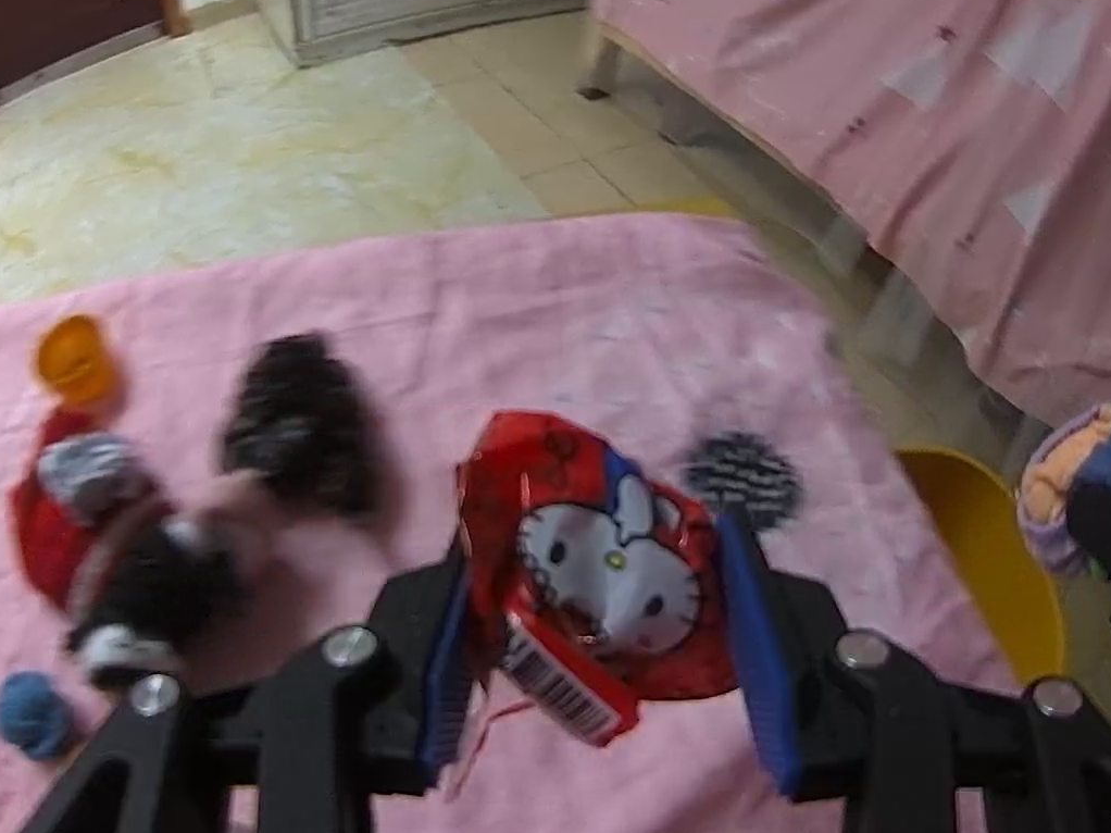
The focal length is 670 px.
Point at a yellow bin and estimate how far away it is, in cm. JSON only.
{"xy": [989, 549], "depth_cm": 44.7}
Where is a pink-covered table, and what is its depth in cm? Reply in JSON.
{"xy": [486, 288], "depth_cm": 30.8}
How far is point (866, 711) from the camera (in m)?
0.069
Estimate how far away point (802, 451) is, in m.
0.290
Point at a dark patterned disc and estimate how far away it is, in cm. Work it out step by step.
Location: (743, 472)
Opposite edges: (688, 450), (801, 504)
Size in the image = √((801 - 688)² + (504 - 450)²) = 125 px
Actual size ≈ 5.4 cm
Distance = focal length · actual size / size in the image = 670 · 5.4 / 125 = 28.9 cm
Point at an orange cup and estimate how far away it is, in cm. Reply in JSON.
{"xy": [75, 359], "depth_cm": 23.6}
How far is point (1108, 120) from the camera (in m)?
0.820
